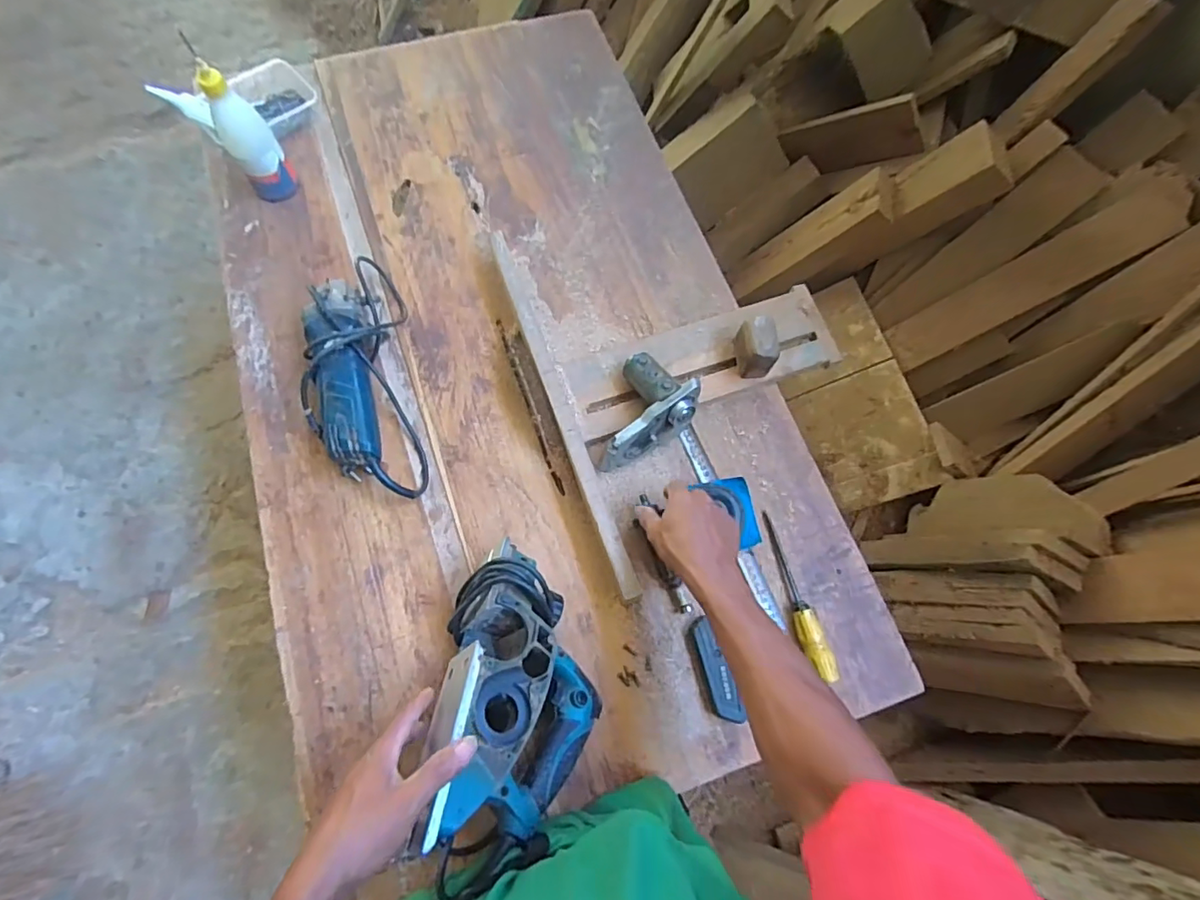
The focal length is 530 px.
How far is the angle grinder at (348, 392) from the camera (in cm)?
68.2
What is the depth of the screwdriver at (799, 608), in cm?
63.6
